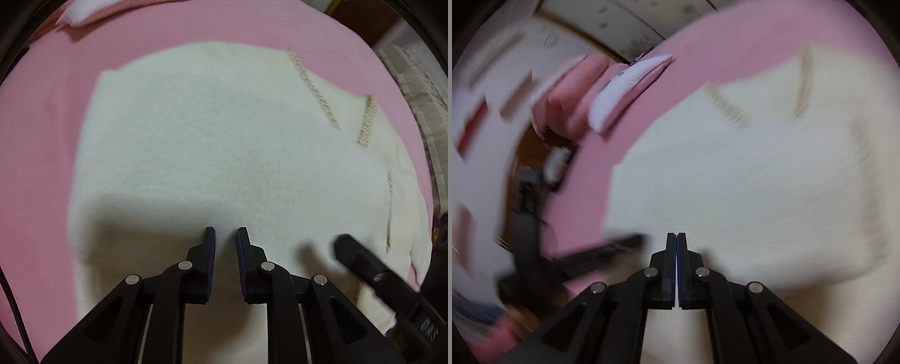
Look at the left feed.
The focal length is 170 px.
Q1. Give the depth of the point at (92, 156) relative to the camera.
(a) 6.3 cm
(b) 30.0 cm
(c) 13.7 cm
A1. (c) 13.7 cm

Q2. how far is it the point at (281, 253) to the point at (227, 50)
(a) 46.1 cm
(b) 28.5 cm
(c) 17.7 cm
A2. (b) 28.5 cm

Q3. how far is it the point at (323, 244) to the point at (198, 301)
(a) 69.0 cm
(b) 14.3 cm
(c) 24.1 cm
(d) 40.8 cm
A3. (b) 14.3 cm

Q4. Give me the range from the camera to the point at (198, 301).
(a) 7.2 cm
(b) 5.1 cm
(c) 10.1 cm
A4. (a) 7.2 cm

Q5. Let me know the depth of the point at (281, 253).
(a) 21.1 cm
(b) 7.2 cm
(c) 14.8 cm
(d) 10.3 cm
A5. (c) 14.8 cm

Q6. In this image, is the point at (227, 50) over 50 cm away from the camera?
(a) No
(b) Yes
A6. (a) No

Q7. What depth does the camera see the point at (203, 115) at?
(a) 15.9 cm
(b) 8.5 cm
(c) 29.6 cm
A7. (a) 15.9 cm

